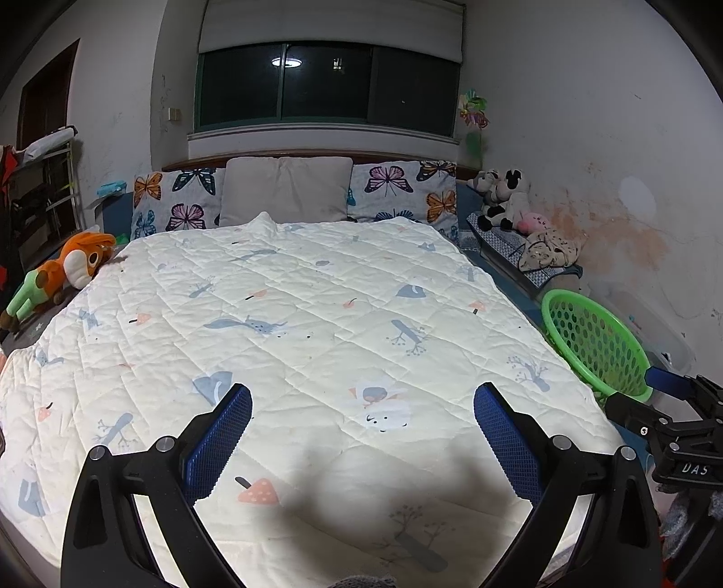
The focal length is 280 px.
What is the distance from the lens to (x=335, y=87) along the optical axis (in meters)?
1.58

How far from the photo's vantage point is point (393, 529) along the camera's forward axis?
141 mm

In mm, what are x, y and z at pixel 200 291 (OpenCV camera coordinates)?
(-235, -23, 361)

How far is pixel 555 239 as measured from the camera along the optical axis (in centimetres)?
97.6

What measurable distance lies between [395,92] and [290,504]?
2.33 meters

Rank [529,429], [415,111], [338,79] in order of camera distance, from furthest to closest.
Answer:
1. [415,111]
2. [338,79]
3. [529,429]

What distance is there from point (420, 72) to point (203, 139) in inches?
67.69

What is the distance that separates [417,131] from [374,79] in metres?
0.54

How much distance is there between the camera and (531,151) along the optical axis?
1114mm

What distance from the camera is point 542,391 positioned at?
24.6cm

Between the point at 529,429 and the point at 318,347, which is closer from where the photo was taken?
the point at 529,429

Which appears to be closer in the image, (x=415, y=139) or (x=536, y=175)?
(x=536, y=175)

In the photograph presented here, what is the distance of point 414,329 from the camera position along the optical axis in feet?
1.06

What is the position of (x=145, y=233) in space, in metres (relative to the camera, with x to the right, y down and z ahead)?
(-1.018, -0.353, 0.993)

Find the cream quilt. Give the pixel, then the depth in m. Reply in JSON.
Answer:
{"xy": [289, 317], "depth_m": 0.325}

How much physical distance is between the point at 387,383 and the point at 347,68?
7.329 ft

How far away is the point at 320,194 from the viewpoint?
1130 mm

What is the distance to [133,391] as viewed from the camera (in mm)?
203
